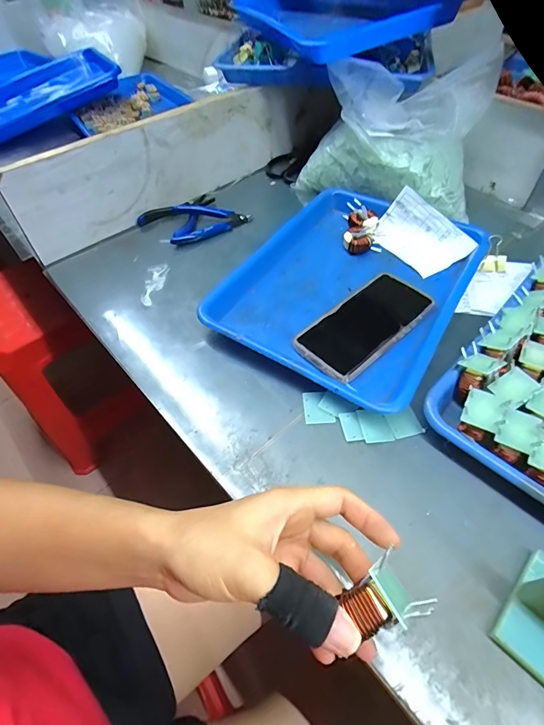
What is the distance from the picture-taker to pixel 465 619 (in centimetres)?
26.5

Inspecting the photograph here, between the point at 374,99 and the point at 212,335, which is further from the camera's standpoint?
the point at 374,99

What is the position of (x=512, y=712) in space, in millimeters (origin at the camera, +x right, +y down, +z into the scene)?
(152, 222, 236)

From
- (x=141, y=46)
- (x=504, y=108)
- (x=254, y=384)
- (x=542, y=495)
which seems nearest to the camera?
(x=542, y=495)

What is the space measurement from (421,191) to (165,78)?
30.49 inches

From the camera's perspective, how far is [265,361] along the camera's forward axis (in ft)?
1.342

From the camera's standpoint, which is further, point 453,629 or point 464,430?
point 464,430

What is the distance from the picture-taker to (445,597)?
0.896 ft

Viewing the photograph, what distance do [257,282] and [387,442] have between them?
0.253m

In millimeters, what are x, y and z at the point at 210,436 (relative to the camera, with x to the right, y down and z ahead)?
(-59, 72, 358)

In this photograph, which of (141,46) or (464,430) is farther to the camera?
(141,46)

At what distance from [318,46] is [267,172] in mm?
218

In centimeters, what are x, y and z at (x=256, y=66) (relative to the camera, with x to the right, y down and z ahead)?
(-2.3, -44.6, 56.1)

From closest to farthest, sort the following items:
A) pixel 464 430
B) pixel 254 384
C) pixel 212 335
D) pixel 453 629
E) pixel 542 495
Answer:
pixel 453 629
pixel 542 495
pixel 464 430
pixel 254 384
pixel 212 335

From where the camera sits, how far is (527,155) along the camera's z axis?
0.543 m

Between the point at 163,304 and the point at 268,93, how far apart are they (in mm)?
406

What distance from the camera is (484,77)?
49.7cm

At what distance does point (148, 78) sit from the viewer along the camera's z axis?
0.898 metres

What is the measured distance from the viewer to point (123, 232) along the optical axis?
564mm

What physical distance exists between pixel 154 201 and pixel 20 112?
0.416 metres

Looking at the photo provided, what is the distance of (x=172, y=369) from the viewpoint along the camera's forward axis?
40.9 cm

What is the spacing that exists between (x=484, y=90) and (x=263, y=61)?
0.321 metres

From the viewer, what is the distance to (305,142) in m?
0.711
